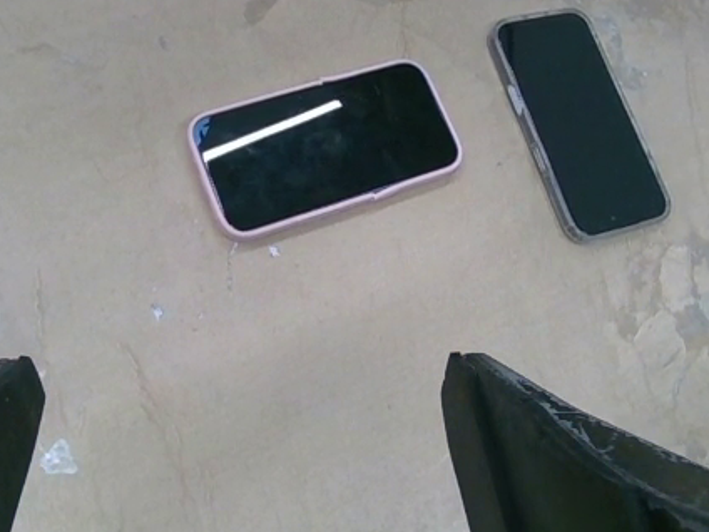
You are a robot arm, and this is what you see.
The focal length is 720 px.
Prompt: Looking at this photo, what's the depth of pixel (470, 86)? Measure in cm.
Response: 45.4 centimeters

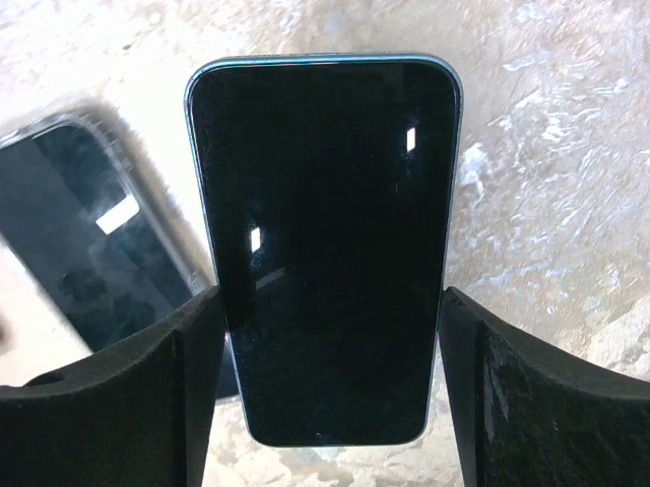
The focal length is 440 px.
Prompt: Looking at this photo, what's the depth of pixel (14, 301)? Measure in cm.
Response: 22.7 centimeters

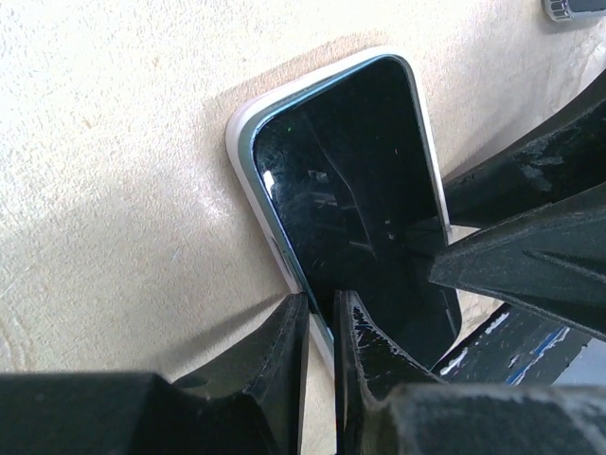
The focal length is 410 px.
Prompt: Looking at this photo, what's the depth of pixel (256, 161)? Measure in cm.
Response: 12.3 centimeters

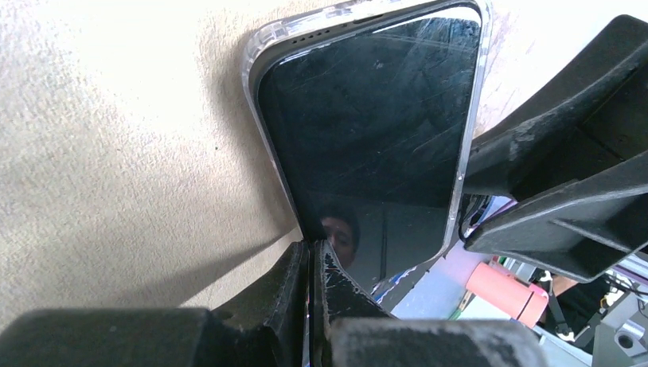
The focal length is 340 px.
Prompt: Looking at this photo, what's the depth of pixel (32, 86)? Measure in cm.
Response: 6.9 centimeters

